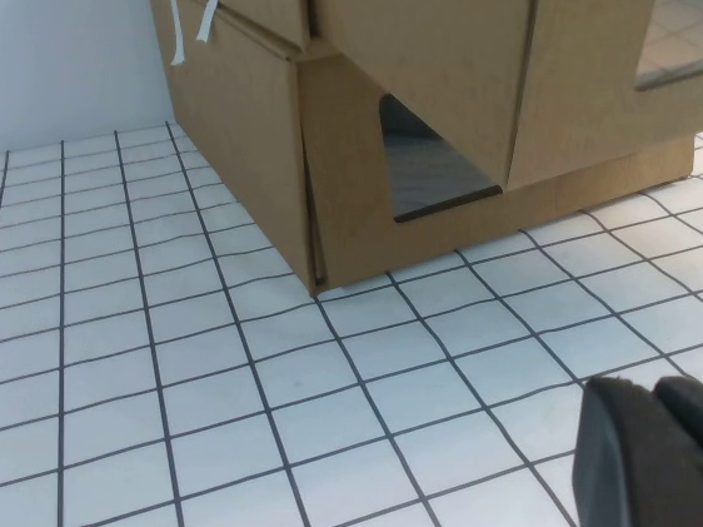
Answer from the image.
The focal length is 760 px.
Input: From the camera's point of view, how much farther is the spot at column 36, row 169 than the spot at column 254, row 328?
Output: Roughly 24.5 centimetres.
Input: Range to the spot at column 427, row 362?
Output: 38.5 centimetres or so.
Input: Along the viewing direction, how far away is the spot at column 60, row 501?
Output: Roughly 33.3 centimetres.
